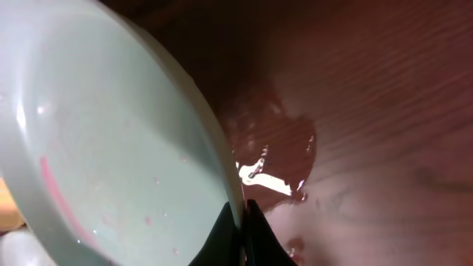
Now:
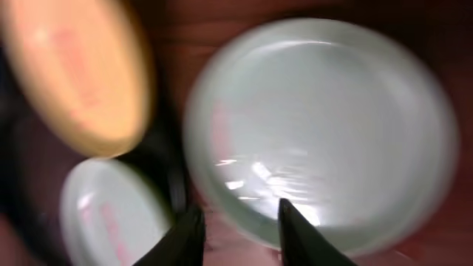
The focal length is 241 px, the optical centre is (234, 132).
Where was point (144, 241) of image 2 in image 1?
out of view
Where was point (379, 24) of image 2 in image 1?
[179, 18]
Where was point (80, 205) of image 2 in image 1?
out of view
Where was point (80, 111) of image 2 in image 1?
out of view
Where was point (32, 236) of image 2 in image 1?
out of view
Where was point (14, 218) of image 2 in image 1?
out of view
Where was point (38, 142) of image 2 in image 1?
out of view
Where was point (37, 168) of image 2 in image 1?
out of view
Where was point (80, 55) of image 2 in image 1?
out of view
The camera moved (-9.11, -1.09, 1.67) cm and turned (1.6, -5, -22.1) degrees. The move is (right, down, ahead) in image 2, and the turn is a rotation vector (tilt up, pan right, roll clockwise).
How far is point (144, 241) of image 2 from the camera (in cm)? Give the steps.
Match in image 1: out of view, so can't triangulate
Depth ≈ 28.2 cm
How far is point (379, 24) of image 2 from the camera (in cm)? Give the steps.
Match in image 1: (179, 18)
Lens distortion: small
Corrected for the turn = (179, 18) rotated by (-1.6, 5, 22.1) degrees = (245, 19)
Shift in x = 245 - 379 = -134 px
Pixels from centre = 245 - 234 = 11 px
Depth = (focal length × move right - pixels from centre × move ahead) / shift = (241 × (-9.11) - 11 × 1.67) / (-134) = (-2195.51 - 18.37) / (-134) = -2213.88 / (-134) = 16.5 cm
